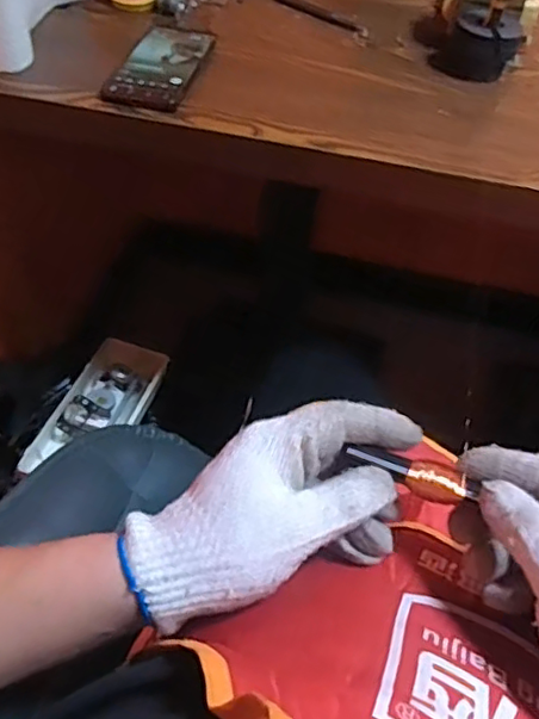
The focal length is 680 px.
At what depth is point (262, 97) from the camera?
63.6 centimetres

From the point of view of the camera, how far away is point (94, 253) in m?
1.194

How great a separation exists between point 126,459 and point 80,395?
0.351 m

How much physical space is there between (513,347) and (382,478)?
0.966 meters

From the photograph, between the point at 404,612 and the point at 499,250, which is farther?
the point at 499,250

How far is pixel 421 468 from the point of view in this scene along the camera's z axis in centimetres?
36.5

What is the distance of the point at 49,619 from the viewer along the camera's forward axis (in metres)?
0.336

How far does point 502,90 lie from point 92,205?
0.701 meters

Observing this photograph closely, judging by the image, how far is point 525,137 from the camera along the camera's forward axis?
64.7 centimetres

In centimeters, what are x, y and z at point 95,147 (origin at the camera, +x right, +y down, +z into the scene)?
(-28.0, -34.2, 107.5)

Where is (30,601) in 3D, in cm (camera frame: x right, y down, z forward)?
(-11.7, 11.9, 33.5)

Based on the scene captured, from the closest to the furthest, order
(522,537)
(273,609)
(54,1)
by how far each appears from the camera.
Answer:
(522,537) → (273,609) → (54,1)

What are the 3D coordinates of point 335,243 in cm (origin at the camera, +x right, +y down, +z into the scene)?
(11.6, -20.4, 119.0)

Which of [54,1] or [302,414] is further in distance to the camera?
[54,1]

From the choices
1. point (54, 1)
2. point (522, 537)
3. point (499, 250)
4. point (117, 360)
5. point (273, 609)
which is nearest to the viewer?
point (522, 537)

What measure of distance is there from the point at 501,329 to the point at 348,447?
957 millimetres

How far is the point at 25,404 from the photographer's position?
3.158ft

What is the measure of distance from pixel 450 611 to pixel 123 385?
687mm

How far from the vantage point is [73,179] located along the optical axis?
3.545ft

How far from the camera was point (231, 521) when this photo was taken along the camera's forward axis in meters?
0.339

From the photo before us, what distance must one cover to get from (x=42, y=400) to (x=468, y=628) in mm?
751

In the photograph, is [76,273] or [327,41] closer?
[327,41]

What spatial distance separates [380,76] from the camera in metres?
0.685
